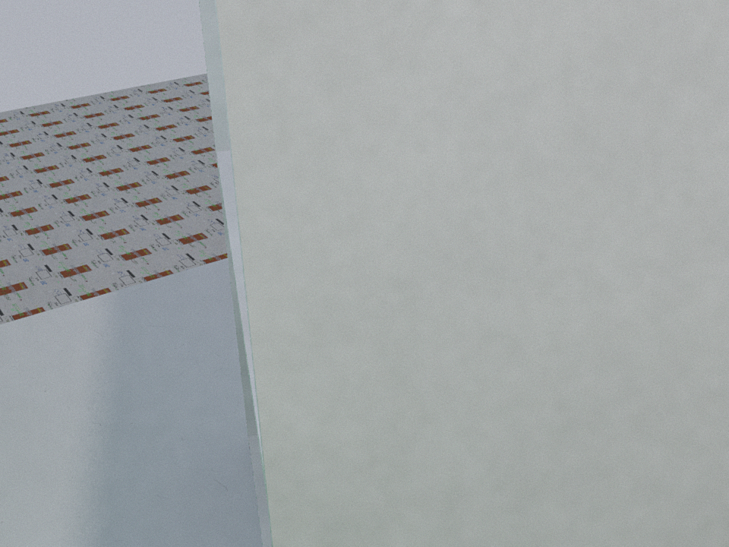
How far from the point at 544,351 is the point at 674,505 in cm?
11.0

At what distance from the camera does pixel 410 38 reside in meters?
0.300

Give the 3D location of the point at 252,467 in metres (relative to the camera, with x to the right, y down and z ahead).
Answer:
(-0.106, 0.184, 0.891)

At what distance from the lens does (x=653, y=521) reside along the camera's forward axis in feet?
1.365

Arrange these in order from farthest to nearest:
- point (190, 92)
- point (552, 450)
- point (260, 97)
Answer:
point (190, 92)
point (552, 450)
point (260, 97)

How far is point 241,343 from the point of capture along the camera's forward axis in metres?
0.872

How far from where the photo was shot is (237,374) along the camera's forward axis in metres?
1.048

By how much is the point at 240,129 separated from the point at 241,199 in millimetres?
24

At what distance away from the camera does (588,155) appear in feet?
1.084

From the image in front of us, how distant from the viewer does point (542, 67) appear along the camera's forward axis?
1.027 feet

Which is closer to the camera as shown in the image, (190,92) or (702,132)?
(702,132)

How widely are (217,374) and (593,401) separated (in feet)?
2.366

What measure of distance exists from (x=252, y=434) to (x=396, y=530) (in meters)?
0.545

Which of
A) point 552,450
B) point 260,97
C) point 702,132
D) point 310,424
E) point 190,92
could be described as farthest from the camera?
point 190,92

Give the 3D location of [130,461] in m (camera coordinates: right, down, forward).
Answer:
(-0.228, 0.183, 0.916)

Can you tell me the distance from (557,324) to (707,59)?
0.358ft

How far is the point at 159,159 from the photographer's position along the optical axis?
3901 millimetres

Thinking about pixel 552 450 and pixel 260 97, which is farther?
pixel 552 450

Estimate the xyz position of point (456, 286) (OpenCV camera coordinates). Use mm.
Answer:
(34, 5, 344)

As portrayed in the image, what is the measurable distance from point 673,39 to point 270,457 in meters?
0.210

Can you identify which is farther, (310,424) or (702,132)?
(310,424)

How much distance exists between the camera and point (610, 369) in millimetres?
374

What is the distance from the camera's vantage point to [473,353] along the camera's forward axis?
1.176ft
